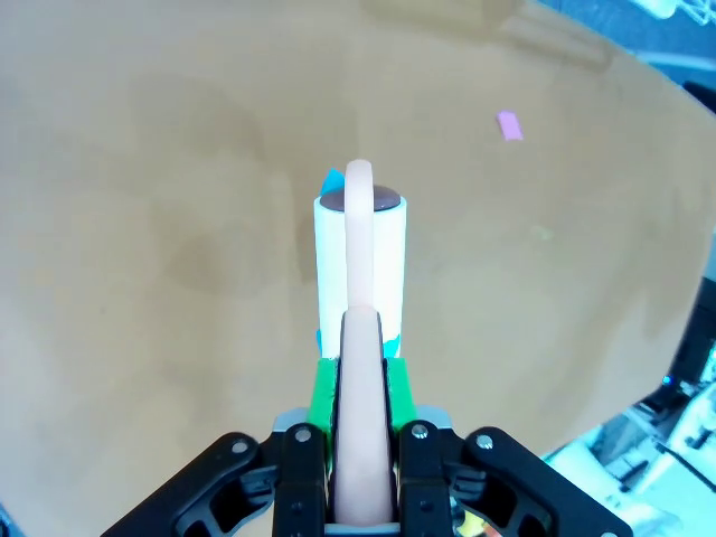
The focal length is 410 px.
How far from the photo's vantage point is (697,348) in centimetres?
127.6

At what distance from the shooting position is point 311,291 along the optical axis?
29.5 centimetres

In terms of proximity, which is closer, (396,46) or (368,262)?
(368,262)

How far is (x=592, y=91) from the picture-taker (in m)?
0.34

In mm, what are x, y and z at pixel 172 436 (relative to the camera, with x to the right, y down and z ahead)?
(-151, 133, 291)

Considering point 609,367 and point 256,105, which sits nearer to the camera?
point 256,105

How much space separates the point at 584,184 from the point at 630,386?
49.0 cm

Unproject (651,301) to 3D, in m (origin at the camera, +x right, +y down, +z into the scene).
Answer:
(0.482, 0.044, 0.542)

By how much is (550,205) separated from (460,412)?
23.7 centimetres

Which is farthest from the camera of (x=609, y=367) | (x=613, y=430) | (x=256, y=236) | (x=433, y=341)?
(x=613, y=430)

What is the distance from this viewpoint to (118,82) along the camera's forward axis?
7.62 inches

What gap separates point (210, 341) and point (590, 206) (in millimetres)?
396

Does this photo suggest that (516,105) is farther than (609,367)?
No

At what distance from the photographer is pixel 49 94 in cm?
17.7

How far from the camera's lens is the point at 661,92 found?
15.18 inches

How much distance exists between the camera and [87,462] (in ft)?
0.87

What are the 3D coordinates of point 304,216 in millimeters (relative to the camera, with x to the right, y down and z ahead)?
(-36, -40, 273)

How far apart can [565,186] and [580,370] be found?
0.939 ft

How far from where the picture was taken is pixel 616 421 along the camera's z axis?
8.501 ft

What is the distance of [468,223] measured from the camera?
329 mm

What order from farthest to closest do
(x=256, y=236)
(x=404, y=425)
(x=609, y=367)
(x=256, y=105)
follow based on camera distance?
1. (x=609, y=367)
2. (x=256, y=236)
3. (x=256, y=105)
4. (x=404, y=425)

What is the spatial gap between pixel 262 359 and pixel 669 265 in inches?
25.20

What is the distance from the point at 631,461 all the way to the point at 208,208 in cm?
441.0
